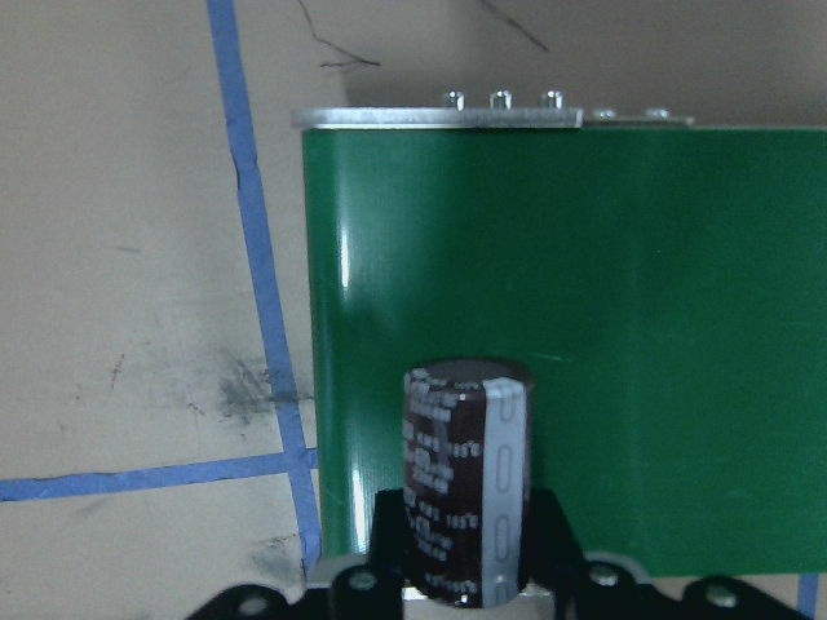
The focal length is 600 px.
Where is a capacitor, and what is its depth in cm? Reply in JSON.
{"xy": [467, 425], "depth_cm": 12.9}
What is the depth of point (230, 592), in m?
0.106
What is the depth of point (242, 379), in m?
0.260
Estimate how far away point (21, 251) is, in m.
0.245
